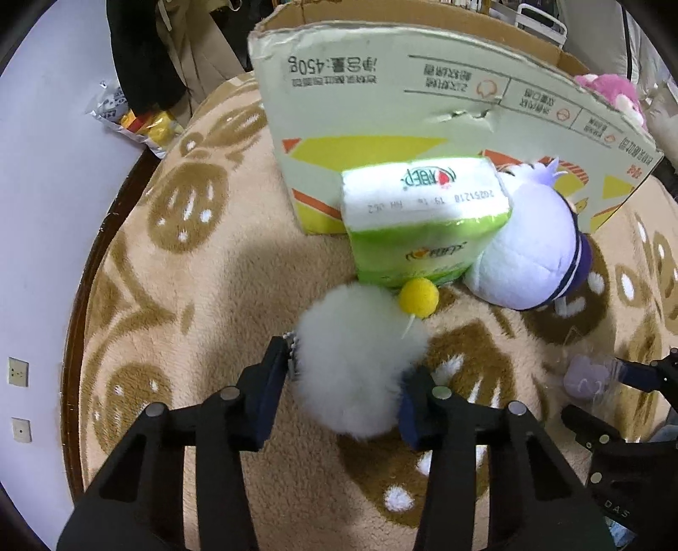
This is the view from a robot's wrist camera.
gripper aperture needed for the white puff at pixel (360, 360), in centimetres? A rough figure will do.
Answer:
roughly 5cm
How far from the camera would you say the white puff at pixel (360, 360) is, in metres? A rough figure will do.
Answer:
Maybe 0.09m.
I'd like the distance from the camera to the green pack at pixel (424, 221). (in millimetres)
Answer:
69mm from the camera.
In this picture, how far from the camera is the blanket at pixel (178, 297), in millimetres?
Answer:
About 162mm from the camera.
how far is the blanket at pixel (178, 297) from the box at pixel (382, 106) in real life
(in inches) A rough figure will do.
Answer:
It comes to 7in.
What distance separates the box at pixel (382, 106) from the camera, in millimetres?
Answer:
The depth is 71mm.
